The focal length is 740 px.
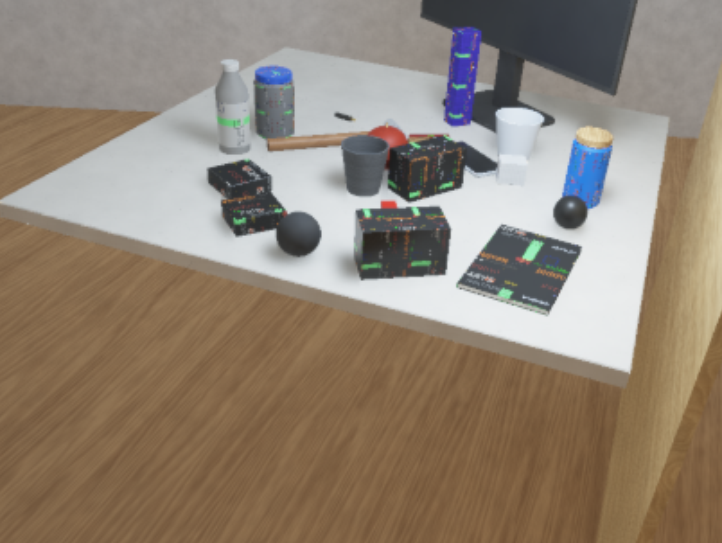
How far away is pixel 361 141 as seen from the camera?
1294 mm

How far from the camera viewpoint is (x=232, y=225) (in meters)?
1.16

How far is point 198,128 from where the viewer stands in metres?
1.50

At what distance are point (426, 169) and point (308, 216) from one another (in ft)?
0.88

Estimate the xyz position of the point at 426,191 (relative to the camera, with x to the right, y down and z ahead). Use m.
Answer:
(0.114, -0.139, 1.278)

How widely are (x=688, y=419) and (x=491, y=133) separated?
0.81 metres

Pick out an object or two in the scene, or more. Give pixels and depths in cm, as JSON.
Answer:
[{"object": "cup", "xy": [518, 133], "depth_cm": 138.3}, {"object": "box", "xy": [239, 178], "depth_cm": 125.5}, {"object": "bottle", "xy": [232, 110], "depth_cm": 135.4}, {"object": "jar", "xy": [588, 164], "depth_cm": 122.4}]

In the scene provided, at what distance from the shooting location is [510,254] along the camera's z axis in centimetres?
112.3

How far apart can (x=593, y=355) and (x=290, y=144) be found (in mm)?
730

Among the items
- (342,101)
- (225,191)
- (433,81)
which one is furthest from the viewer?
(433,81)

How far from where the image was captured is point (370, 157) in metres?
1.23

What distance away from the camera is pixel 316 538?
66.60 inches

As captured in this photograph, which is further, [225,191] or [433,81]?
[433,81]

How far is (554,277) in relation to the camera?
42.20 inches

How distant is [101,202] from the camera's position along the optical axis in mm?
1228

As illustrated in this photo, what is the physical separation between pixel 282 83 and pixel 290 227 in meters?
0.45

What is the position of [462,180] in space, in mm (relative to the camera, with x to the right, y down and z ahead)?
(182, -163, 1316)
